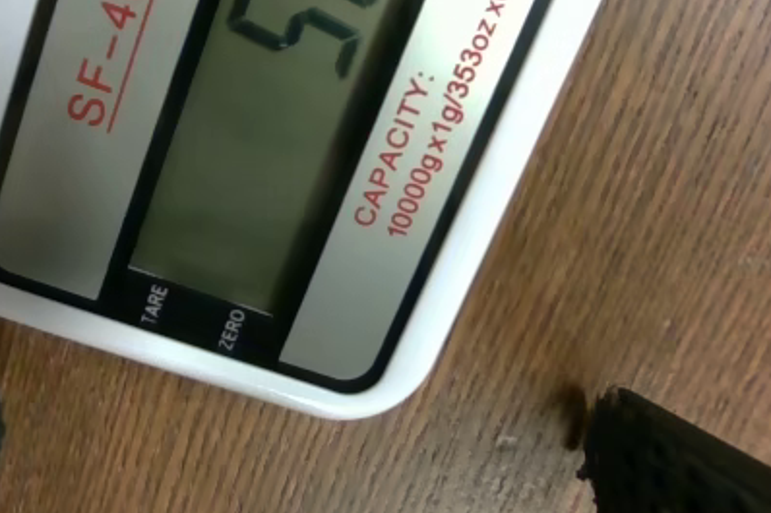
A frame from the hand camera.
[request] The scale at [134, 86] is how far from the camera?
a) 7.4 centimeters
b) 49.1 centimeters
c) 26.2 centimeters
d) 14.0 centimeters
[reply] a
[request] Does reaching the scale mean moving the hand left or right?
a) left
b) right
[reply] a
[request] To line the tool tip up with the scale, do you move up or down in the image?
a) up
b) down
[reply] a
